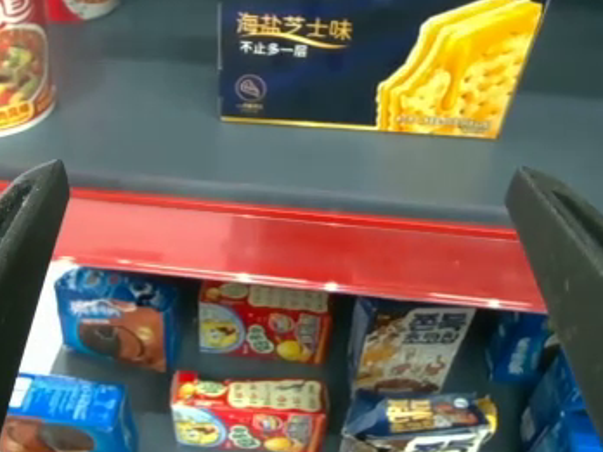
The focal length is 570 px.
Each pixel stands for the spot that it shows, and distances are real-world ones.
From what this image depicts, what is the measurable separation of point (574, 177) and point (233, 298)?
0.376 meters

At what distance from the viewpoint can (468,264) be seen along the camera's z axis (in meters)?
0.271

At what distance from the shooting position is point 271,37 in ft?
0.905

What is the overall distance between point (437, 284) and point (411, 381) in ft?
1.204

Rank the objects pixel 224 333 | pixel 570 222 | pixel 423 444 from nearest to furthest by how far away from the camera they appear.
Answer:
1. pixel 570 222
2. pixel 423 444
3. pixel 224 333

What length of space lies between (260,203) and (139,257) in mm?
65

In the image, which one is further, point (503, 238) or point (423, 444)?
point (423, 444)

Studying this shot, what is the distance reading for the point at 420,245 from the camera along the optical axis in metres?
0.268

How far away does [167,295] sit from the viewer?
1.919 feet

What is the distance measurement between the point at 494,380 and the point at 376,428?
255mm

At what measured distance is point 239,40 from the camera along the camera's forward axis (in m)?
0.276

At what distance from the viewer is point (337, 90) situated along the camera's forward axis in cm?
29.6

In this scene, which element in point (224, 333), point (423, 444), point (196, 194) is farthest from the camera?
point (224, 333)

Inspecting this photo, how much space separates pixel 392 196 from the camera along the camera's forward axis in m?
0.275

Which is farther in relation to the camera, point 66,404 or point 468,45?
point 66,404

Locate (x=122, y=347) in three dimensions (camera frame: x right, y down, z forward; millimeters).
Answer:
(-196, 132, 599)

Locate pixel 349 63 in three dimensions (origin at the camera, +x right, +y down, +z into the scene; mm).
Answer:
(23, -82, 286)

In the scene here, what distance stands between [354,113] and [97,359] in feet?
1.464

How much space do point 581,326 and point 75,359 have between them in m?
0.594

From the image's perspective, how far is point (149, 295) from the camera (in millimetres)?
575

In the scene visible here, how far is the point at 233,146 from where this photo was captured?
0.290 m

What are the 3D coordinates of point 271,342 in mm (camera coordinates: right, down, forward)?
(-35, 128, 625)

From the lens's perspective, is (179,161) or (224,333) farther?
(224,333)
